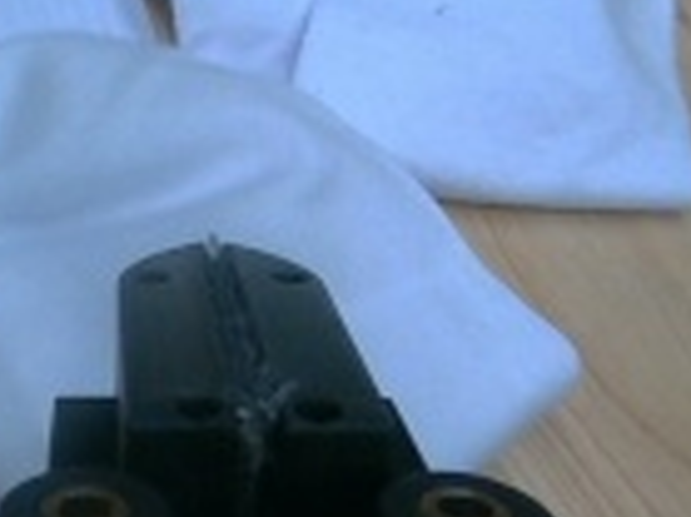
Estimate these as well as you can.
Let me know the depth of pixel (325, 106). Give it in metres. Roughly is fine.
0.17 metres, roughly.
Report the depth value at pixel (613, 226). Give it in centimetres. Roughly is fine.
21 centimetres.
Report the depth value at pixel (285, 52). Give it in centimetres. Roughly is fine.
That's 18 centimetres.
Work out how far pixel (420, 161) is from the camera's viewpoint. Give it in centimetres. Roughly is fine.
Looks like 18 centimetres.
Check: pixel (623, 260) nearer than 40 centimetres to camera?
yes
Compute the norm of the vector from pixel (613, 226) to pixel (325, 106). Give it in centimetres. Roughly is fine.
The distance is about 6 centimetres.
